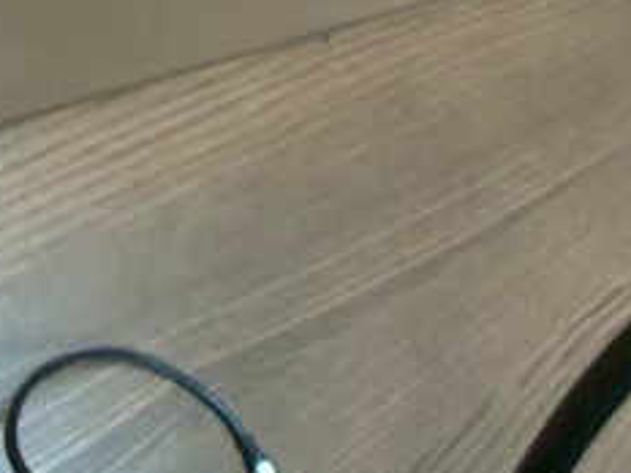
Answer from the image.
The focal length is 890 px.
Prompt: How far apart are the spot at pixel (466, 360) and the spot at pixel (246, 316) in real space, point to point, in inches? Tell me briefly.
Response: distance from the spot at pixel (466, 360) to the spot at pixel (246, 316) is roughly 5.6 inches

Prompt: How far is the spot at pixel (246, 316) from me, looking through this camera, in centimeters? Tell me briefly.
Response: Relative to the camera, the spot at pixel (246, 316) sits at a depth of 46.6 centimeters.

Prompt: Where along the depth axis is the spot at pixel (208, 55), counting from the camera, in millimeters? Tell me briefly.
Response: The z-distance from the camera to the spot at pixel (208, 55) is 522 millimeters.

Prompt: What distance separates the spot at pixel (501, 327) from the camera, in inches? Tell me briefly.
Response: In this image, the depth of the spot at pixel (501, 327) is roughly 21.6 inches.

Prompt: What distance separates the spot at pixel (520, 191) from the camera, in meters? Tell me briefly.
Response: The spot at pixel (520, 191) sits 0.618 meters from the camera.

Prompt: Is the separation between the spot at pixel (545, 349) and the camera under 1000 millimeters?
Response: Yes

